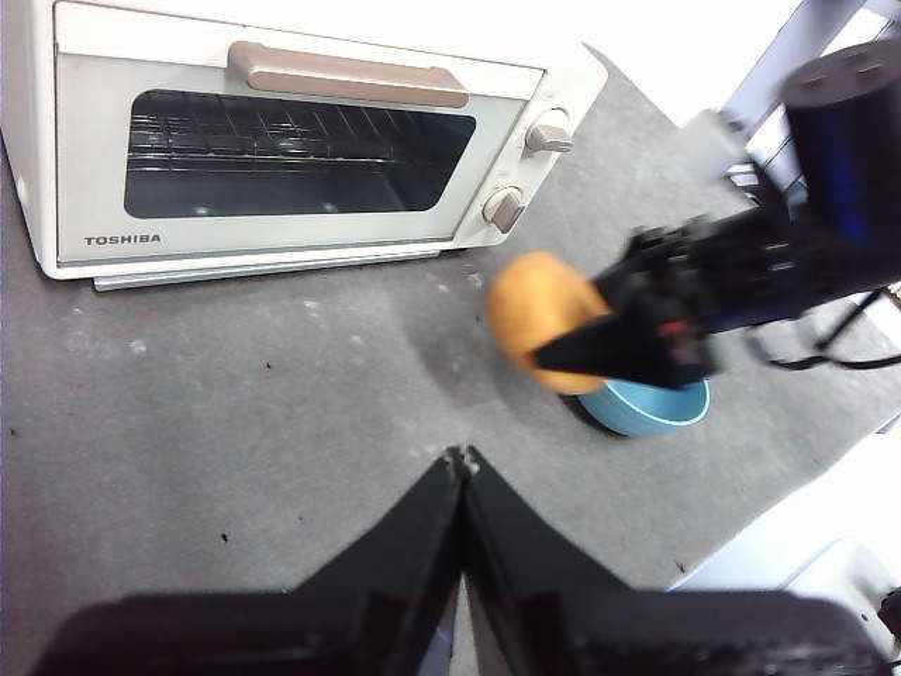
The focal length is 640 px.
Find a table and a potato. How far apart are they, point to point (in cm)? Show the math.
Table: pixel (255, 424), depth ≈ 40.2 cm
Potato: pixel (542, 317), depth ≈ 37.9 cm
Gap across the image ≈ 19.0 cm
Depth gap = 40.2 - 37.9 = 2.3 cm
Distance = √(gap across the image² + depth gap²) = √(19.0² + 2.3²) = 19.1 cm
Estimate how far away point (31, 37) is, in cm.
27.5
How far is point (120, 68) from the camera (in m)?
0.298
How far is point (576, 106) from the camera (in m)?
0.485
